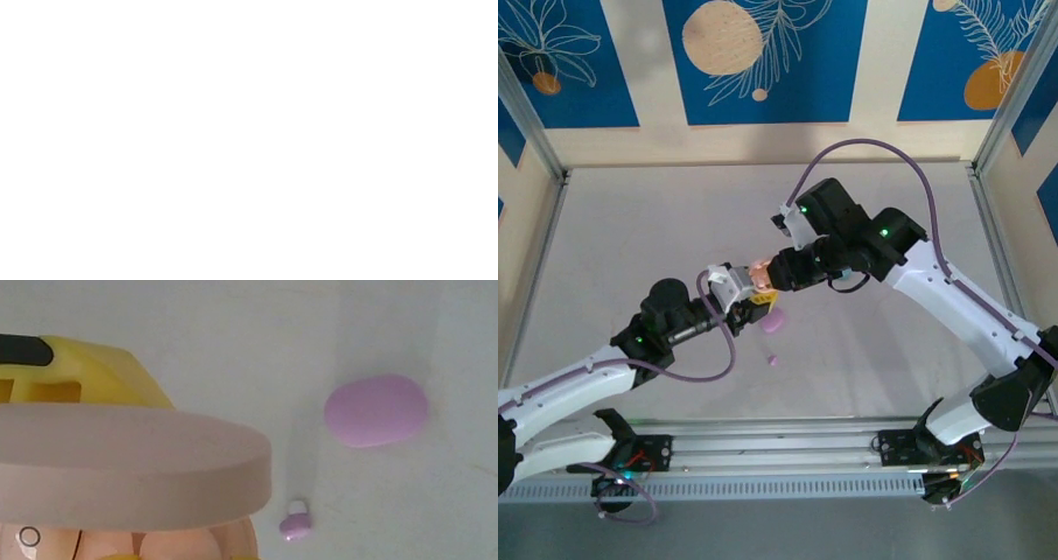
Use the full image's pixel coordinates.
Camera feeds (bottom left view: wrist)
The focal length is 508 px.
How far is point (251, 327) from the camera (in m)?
0.366
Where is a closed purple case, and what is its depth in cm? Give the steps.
Pixel: (375, 410)
Edge pixels: (326, 421), (427, 401)
Size in pixels = sqrt((427 - 326)^2 + (421 - 401)^2) = 103 px
Physical size: about 5.8 cm
Distance from the camera = focal length * physical size / size in pixels = 508 * 5.8 / 103 = 28.6 cm
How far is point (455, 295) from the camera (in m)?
0.310
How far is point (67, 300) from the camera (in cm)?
44.1
